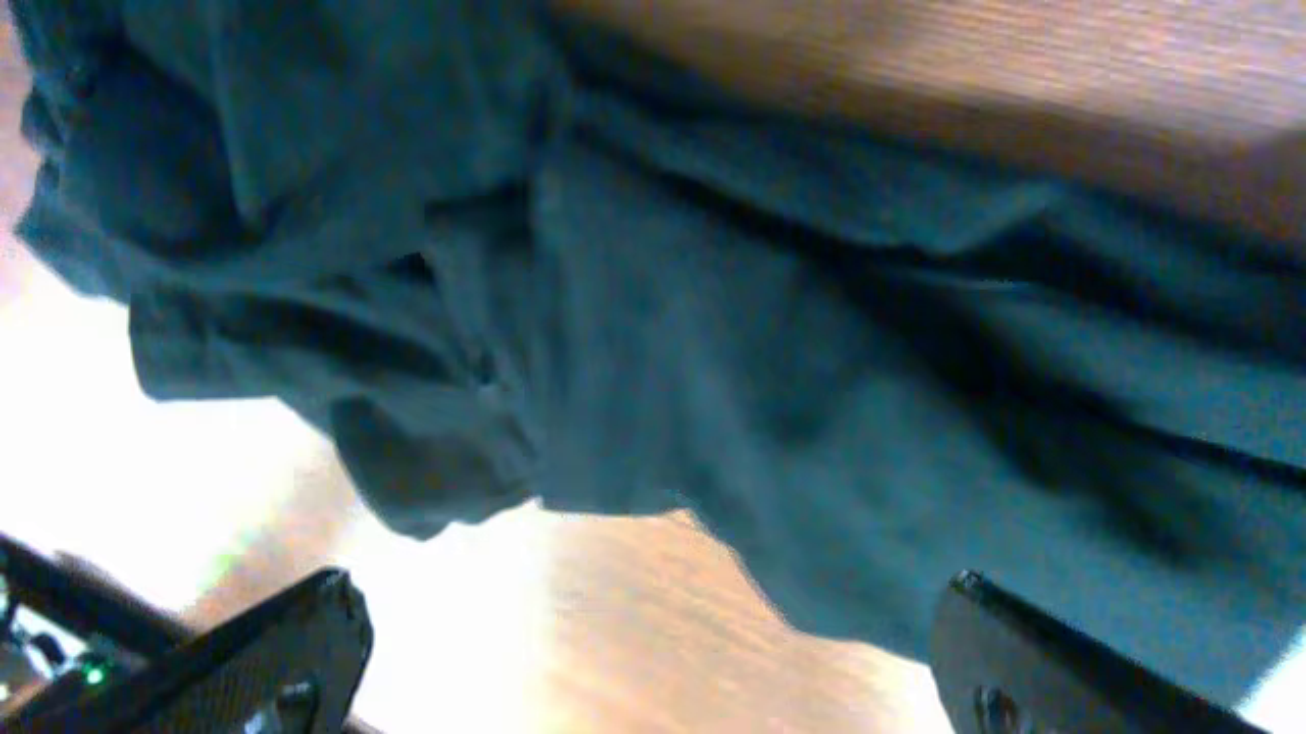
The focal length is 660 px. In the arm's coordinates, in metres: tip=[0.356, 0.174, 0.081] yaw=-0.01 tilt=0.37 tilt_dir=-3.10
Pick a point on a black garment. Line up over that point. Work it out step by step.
Black garment: at (623, 296)
Spot straight below the gripper: (735, 437)
Gap right in the image ~ -0.028 m
Gap up in the image ~ 0.024 m
Image right, in the arm's axes = (cos(yaw), sin(yaw)) = (cos(-0.01), sin(-0.01)) = (1.000, -0.010)
Image up, in the arm's axes = (-sin(yaw), cos(yaw)) = (0.010, 1.000)
Move = gap right * image right + gap up * image up = -0.028 * (1.000, -0.010) + 0.024 * (0.010, 1.000) = (-0.028, 0.024) m
Target = tip + move = (0.356, 0.174) + (-0.028, 0.024) = (0.328, 0.198) m
Distance to move = sqrt((-0.028)**2 + 0.024**2) = 0.037 m
Already lined up (within 0.02 m)? 0.037 >= 0.02, so no
